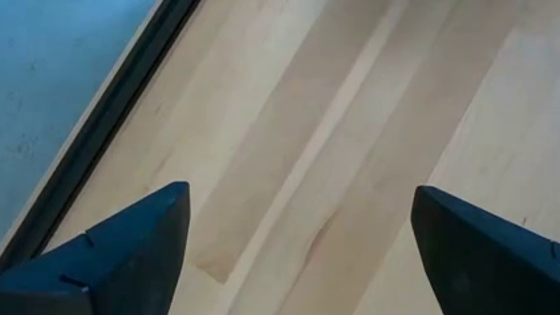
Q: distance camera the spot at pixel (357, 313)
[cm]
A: About 33 cm.
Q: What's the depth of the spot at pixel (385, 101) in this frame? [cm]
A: The spot at pixel (385, 101) sits about 35 cm away.
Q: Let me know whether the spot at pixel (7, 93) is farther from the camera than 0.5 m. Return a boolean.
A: True
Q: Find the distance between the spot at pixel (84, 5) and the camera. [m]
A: Estimated at 1.29 m.
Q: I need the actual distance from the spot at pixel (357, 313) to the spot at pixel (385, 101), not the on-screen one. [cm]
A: About 16 cm.
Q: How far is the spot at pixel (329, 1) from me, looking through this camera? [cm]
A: 36 cm or so.
